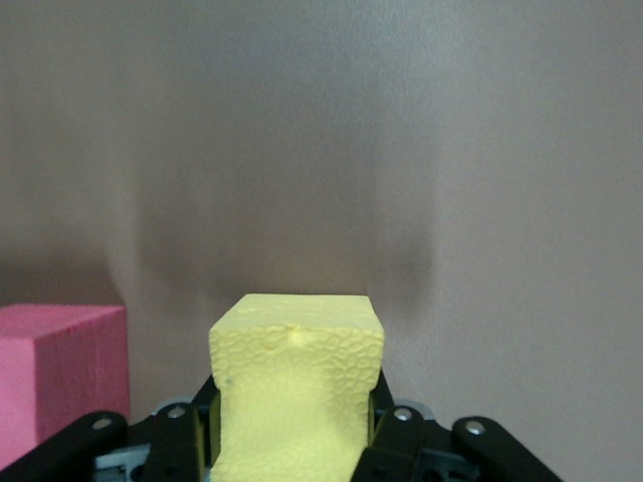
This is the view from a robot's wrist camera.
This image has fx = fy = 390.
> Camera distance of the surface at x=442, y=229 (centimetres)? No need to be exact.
19 cm
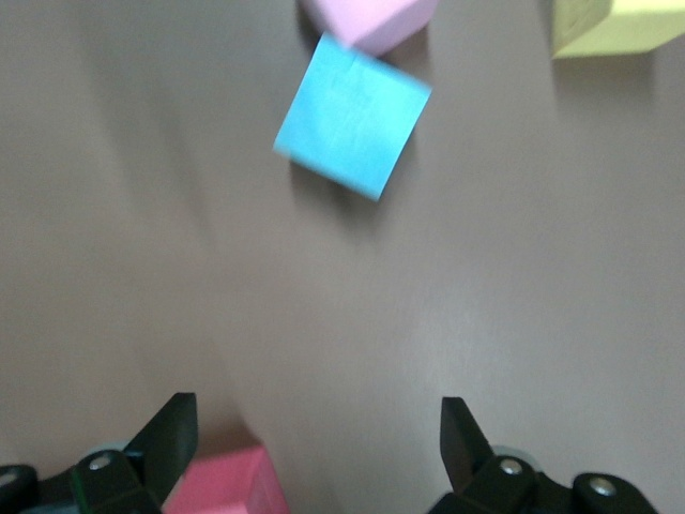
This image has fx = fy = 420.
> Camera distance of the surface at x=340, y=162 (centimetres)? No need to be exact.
21 cm
